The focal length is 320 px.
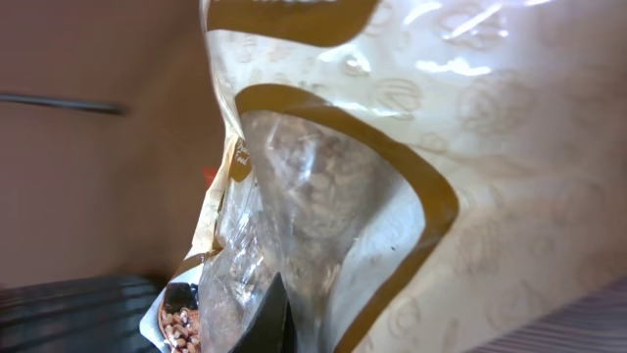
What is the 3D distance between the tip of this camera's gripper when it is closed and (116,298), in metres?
0.596

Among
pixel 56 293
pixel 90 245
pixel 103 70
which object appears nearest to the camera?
pixel 56 293

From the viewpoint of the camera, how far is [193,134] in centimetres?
49.3

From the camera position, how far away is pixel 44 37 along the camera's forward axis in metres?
0.658

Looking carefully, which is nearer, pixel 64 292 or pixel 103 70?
pixel 64 292

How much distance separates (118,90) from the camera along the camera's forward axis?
28.64 inches

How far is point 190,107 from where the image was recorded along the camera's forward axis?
49.3 cm

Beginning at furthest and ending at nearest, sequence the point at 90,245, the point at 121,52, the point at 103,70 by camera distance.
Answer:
the point at 90,245
the point at 103,70
the point at 121,52

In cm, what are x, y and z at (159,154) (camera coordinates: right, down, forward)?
(-27.9, -3.8, 58.4)

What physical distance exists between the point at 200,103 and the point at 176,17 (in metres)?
0.167

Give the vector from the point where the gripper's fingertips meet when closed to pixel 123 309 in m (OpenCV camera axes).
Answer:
(-0.327, 0.200, 0.457)

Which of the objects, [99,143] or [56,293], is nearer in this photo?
[56,293]

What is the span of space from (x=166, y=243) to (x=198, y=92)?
28.7 centimetres

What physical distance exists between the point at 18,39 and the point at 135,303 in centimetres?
60.1

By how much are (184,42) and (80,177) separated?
0.600 meters

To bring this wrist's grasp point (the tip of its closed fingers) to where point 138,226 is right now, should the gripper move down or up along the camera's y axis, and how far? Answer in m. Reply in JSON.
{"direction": "down", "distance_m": 0.076}

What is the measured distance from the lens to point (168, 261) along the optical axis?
576 mm

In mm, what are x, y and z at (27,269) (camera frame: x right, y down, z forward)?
(-672, 223, 749)

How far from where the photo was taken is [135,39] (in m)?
0.620

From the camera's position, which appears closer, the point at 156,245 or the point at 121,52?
the point at 156,245

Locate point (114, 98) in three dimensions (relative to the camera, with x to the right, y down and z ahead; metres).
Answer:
(-0.469, -0.183, 0.752)

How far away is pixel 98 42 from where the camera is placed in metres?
0.703

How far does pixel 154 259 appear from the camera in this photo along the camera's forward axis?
623 millimetres

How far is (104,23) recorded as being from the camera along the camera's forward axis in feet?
2.106

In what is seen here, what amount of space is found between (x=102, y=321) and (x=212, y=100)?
0.411m

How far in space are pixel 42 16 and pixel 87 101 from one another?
23.5 centimetres
